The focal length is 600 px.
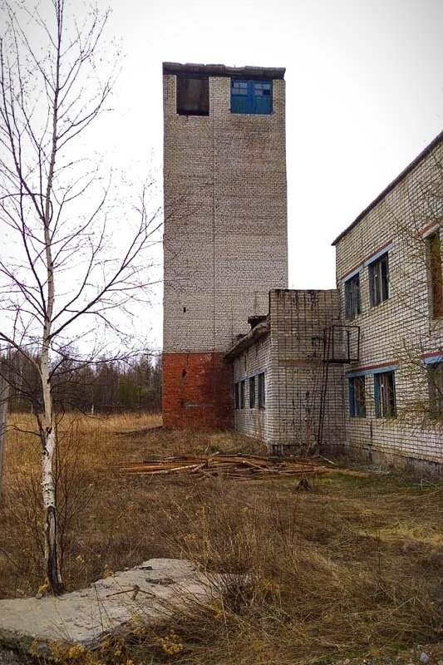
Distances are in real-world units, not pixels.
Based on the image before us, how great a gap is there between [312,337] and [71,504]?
11906 millimetres

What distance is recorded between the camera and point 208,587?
15.6ft

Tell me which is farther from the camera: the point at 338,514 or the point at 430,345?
the point at 430,345

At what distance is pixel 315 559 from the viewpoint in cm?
557

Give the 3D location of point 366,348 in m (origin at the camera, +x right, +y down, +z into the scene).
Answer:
(3.76, 0.42, 15.56)

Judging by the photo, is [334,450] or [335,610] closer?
[335,610]

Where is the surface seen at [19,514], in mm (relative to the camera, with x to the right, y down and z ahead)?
(-2567, 2319, 7652)

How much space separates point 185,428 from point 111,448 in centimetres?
959

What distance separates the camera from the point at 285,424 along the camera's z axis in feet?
56.5

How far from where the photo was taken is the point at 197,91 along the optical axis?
2759 centimetres

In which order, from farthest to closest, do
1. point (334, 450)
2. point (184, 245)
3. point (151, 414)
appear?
point (151, 414) > point (184, 245) > point (334, 450)

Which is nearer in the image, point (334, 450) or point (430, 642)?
point (430, 642)

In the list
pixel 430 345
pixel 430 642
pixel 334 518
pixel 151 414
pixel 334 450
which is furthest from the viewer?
pixel 151 414

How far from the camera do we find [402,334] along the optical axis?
13.1 meters

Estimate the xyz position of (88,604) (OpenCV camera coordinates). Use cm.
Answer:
(-102, 209, 463)

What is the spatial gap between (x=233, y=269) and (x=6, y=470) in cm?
1703

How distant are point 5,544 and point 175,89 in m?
24.5

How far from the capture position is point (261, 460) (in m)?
15.0

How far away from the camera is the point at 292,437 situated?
17203 mm

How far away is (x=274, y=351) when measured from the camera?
17.3m

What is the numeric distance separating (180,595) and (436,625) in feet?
6.10

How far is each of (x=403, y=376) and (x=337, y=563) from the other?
302 cm

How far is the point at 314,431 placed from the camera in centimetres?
1714
